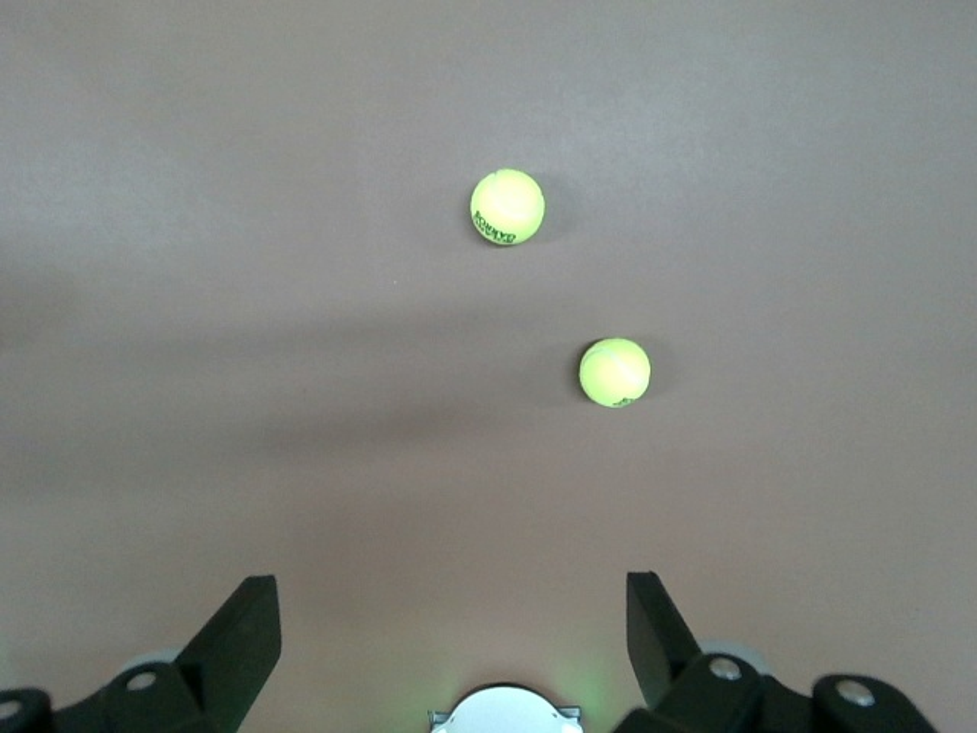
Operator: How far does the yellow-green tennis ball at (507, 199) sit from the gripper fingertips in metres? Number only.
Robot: 0.415
